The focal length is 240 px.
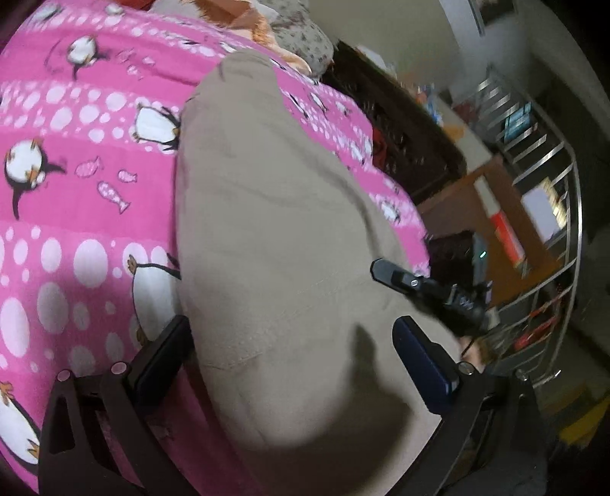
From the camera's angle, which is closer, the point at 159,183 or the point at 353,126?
the point at 159,183

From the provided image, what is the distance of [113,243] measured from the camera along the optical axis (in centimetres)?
9.2

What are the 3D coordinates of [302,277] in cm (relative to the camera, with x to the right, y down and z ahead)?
(0.5, 1.6, 13.0)

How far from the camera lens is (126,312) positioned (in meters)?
0.08

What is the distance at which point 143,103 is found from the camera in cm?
13.5

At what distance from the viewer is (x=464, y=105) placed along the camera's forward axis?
1.46m

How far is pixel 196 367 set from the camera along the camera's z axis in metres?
0.10

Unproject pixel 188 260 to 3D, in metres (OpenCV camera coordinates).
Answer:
(-0.048, 0.005, 0.101)

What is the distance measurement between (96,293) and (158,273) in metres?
0.04

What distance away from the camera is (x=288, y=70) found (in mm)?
339

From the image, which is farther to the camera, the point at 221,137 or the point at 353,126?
the point at 353,126

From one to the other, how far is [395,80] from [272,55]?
704mm

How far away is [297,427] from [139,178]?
6.28 inches

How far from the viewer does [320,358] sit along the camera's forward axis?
0.367 feet

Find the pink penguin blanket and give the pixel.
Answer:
(76, 213)

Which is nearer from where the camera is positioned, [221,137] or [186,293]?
[186,293]

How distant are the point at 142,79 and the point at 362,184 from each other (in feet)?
1.16

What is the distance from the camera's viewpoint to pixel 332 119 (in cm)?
38.7
